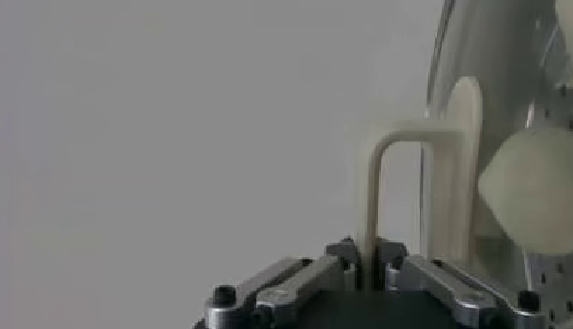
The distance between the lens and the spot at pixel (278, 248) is 51 cm.
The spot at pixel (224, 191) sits 50 cm from the camera.
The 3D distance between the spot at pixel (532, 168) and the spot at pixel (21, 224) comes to 50 cm.
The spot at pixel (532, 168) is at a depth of 24 cm.
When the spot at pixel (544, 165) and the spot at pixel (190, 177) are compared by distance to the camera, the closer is the spot at pixel (544, 165).
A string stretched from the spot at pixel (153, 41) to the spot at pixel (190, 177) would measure 14 cm.
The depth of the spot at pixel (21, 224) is 52 cm.
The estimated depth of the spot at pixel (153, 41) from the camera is 46 cm.
